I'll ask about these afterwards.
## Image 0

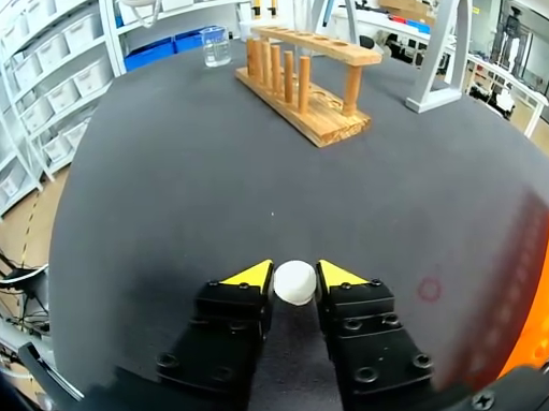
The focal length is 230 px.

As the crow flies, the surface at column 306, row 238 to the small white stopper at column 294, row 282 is 53 mm.
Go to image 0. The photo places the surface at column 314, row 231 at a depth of 149 mm.
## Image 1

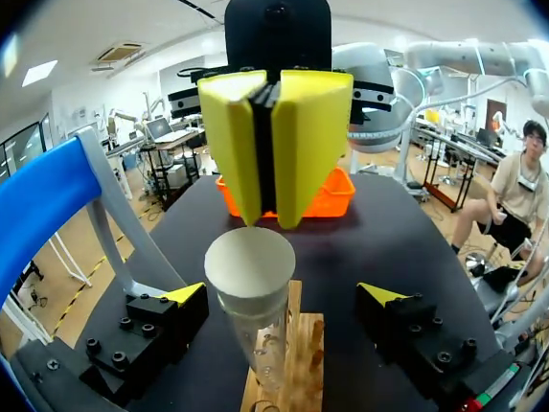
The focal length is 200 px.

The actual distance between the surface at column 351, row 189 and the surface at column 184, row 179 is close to 2439 mm.
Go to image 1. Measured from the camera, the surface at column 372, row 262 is 314 mm away.
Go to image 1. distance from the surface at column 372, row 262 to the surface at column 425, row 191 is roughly 2161 mm
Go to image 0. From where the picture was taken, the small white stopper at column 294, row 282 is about 97 mm away.
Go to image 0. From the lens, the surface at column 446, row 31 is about 152 mm away.
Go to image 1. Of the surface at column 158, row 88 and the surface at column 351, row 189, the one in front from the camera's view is the surface at column 351, row 189.
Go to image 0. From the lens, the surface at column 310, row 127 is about 200 mm away.
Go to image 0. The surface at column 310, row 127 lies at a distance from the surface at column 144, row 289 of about 194 mm.
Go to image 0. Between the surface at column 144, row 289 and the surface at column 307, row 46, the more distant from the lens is the surface at column 307, row 46.
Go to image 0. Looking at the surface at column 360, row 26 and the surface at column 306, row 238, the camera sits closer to the surface at column 306, row 238.
